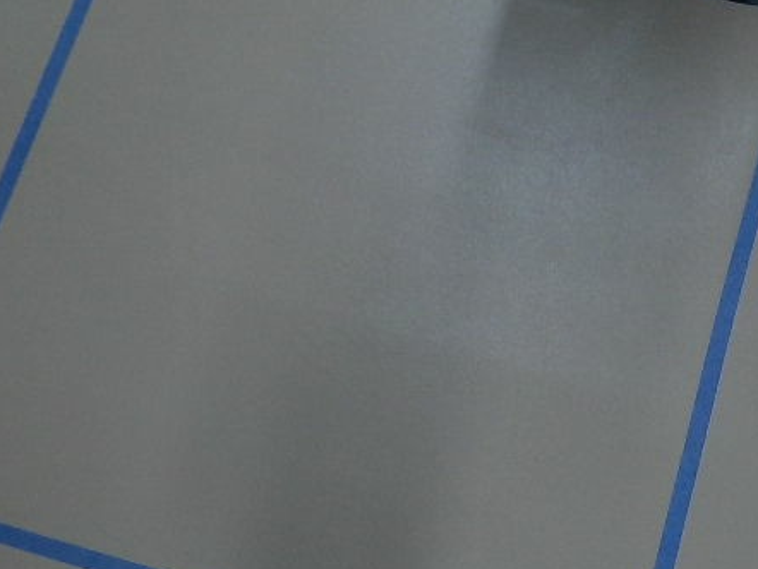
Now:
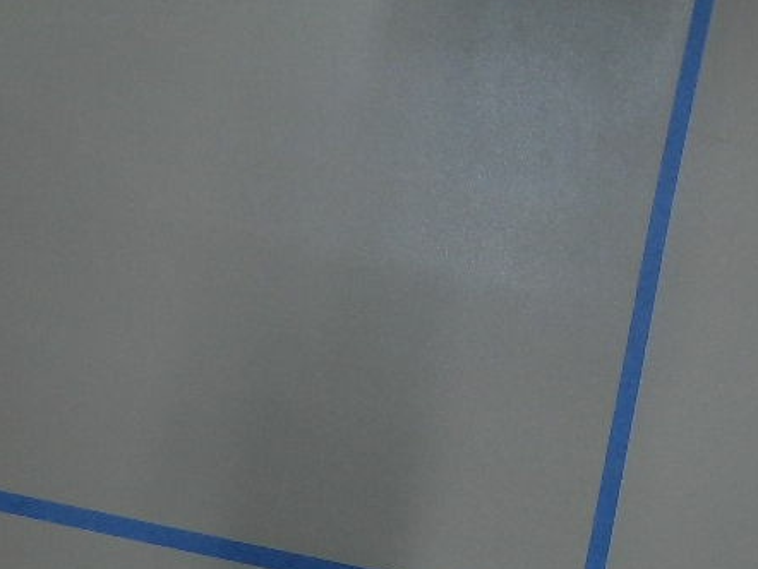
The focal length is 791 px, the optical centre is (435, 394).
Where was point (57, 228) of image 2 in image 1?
[146, 294]
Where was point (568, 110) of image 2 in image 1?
[641, 215]
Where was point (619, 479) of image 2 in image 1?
out of view
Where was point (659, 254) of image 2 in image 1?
[720, 360]
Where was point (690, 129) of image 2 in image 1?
[756, 242]
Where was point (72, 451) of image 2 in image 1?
[145, 510]
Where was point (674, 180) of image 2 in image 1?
[739, 290]
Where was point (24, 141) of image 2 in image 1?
[121, 208]
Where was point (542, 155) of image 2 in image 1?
[613, 256]
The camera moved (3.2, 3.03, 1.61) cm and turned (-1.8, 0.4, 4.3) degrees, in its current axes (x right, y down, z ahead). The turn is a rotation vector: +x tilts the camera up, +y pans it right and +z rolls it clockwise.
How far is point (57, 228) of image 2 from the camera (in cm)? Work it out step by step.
Match in image 1: (146, 294)
Lens distortion: small
With the camera's turn undone = (146, 294) rotated by (1.8, -0.4, -4.3) degrees = (131, 291)
Parallax in x = 131 - 57 = 74 px
Pixels from centre = 131 - 435 = -304 px
Depth = (focal length * move right - pixels from centre * move ahead) / parallax = (791 * 3.2 - (-304) * 1.61) / 74 = (2531.2 - (-489.44)) / 74 = 3020.64 / 74 = 40.8 cm
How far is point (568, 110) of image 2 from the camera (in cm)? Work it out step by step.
Match in image 1: (641, 215)
Lens distortion: small
With the camera's turn undone = (641, 215) rotated by (1.8, -0.4, -4.3) degrees = (622, 174)
Parallax in y = 174 - 110 = 64 px
Pixels from centre = 174 - 394 = -220 px
Depth = (focal length * move down - pixels from centre * move ahead) / parallax = (791 * 3.03 - (-220) * 1.61) / 64 = (2396.73 - (-354.2)) / 64 = 2750.93 / 64 = 43.0 cm
